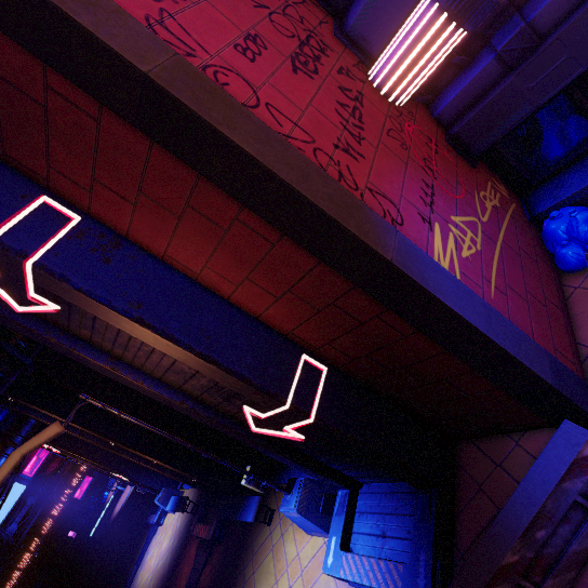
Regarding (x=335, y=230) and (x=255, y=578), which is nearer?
(x=335, y=230)

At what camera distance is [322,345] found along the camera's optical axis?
16.4 ft

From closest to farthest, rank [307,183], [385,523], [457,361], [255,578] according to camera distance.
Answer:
1. [307,183]
2. [457,361]
3. [385,523]
4. [255,578]

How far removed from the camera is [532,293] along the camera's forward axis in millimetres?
5183

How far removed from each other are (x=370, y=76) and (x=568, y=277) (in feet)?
15.6

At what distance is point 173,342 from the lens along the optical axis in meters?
4.18

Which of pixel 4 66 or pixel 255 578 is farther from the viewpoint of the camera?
pixel 255 578

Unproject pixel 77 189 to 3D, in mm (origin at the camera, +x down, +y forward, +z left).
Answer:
(-1197, 4085, 2522)

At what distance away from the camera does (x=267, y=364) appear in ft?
15.5

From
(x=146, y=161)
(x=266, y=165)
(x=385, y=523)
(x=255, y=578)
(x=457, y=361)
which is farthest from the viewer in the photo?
(x=255, y=578)

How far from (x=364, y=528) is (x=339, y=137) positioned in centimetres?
663

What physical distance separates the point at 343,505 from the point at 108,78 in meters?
7.54

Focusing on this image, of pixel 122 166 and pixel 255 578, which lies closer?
pixel 122 166

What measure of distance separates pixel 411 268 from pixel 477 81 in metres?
4.25

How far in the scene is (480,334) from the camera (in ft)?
11.9

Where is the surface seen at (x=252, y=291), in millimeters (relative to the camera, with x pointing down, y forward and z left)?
(-19, 4537, 546)

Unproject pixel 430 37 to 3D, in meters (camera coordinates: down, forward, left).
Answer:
(-3.41, 4.81, -1.82)

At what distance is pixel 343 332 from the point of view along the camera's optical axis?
15.2ft

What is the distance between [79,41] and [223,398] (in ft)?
15.5

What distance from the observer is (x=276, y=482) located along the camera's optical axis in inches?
396

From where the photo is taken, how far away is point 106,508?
3823 cm

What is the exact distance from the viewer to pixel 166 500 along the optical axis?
16728 mm

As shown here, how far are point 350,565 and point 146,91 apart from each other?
7.29 m
